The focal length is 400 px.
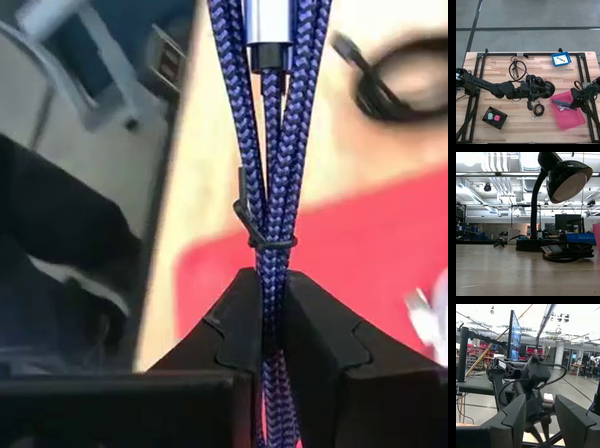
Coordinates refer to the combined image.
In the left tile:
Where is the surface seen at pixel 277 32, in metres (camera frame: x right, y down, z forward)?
(0.011, -0.040, 0.083)

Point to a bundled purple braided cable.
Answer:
(269, 138)

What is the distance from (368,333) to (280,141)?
0.044 meters

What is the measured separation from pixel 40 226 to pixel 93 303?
225 millimetres

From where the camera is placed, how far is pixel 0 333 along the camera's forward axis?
2.578 ft

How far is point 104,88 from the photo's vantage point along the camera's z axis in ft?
3.819

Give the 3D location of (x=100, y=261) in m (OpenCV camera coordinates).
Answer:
(-0.298, 0.092, 0.998)

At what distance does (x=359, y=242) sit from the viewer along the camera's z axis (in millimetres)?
285

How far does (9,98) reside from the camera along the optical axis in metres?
2.439

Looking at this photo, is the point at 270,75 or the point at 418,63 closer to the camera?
the point at 270,75

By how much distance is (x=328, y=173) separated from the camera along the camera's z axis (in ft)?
1.047

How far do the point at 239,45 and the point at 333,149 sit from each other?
0.821 ft

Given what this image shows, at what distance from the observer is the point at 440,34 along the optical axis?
0.293 meters

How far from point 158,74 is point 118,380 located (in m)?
0.401

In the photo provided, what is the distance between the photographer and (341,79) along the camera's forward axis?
33.9 cm

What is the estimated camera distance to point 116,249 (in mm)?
1028

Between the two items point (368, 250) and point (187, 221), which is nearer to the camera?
point (368, 250)

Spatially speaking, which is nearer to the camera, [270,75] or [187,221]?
[270,75]
